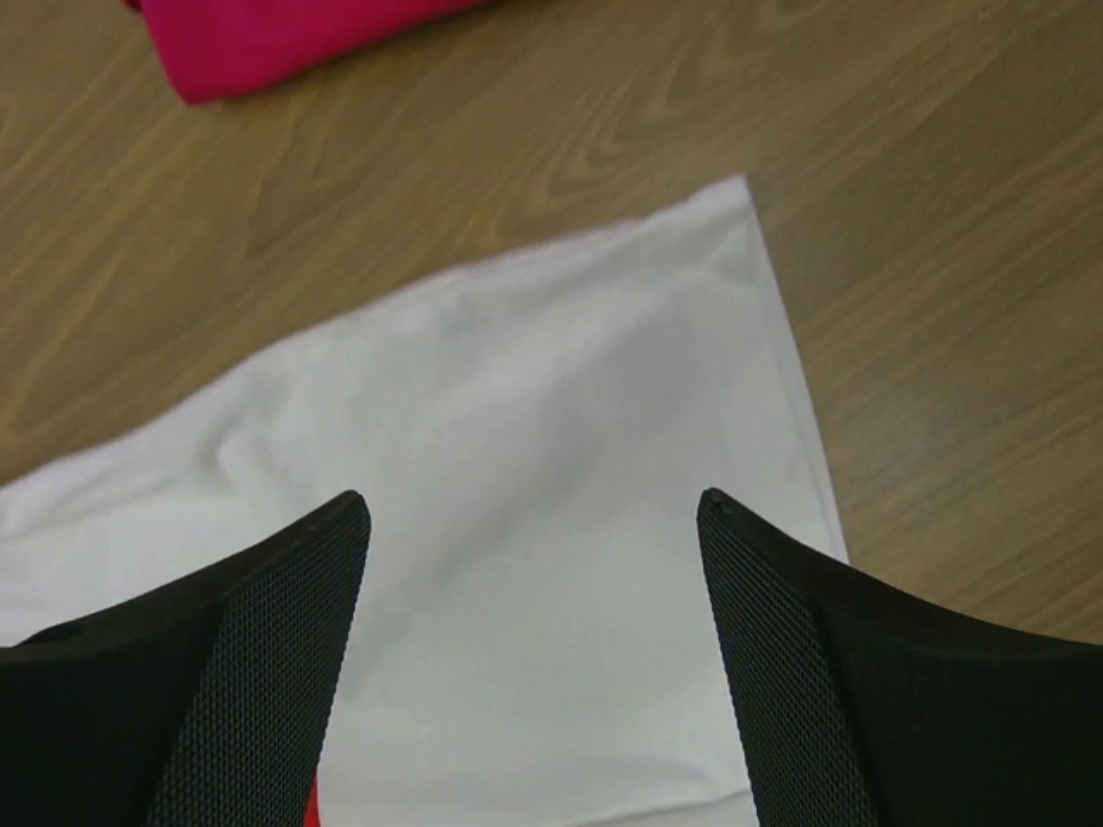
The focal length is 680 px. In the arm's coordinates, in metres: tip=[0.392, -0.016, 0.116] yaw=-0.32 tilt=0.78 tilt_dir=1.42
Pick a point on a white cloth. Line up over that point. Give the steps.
White cloth: at (529, 412)
Going straight down, the gripper lands at: (583, 443)
Error right in the picture ≈ -0.020 m
Error up in the picture ≈ 0.011 m
Picture right, in the arm's axes = (cos(yaw), sin(yaw)) = (cos(-0.32), sin(-0.32)) = (0.949, -0.315)
Picture up, in the arm's axes = (-sin(yaw), cos(yaw)) = (0.315, 0.949)
Move = error right · picture right + error up · picture up = -0.020 · (0.949, -0.315) + 0.011 · (0.315, 0.949) = (-0.016, 0.017) m
Goal = tip + move = (0.392, -0.016) + (-0.016, 0.017) = (0.376, 0.001) m
Distance to move = √((-0.016)² + 0.017²) = 0.023 m
Already lined up (within 0.02 m)? 0.023 ≥ 0.02, so no
